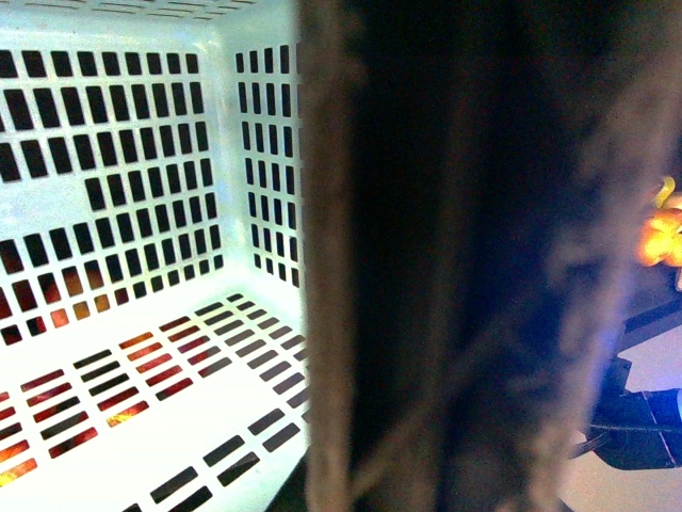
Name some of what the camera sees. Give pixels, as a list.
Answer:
- handle (448,257)

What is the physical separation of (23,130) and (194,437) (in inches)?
7.63

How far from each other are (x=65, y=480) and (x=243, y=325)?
0.137 metres

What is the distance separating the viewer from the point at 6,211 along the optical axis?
0.237 metres

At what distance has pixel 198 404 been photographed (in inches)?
10.07

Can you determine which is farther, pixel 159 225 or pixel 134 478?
pixel 159 225

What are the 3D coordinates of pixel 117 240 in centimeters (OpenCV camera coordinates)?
(-15.0, -1.4, 28.4)

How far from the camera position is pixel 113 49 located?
0.246 metres

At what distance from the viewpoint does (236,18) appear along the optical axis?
0.258 meters

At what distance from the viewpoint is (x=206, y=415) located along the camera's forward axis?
9.83 inches

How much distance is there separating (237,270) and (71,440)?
160 millimetres

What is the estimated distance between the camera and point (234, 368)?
279 millimetres

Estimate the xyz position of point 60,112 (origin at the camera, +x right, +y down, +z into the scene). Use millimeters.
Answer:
(-159, -85, 239)

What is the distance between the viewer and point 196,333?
30.8cm

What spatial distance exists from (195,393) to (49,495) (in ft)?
0.275

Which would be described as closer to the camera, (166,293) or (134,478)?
(134,478)

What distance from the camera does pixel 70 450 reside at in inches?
9.04

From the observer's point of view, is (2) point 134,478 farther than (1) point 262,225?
No
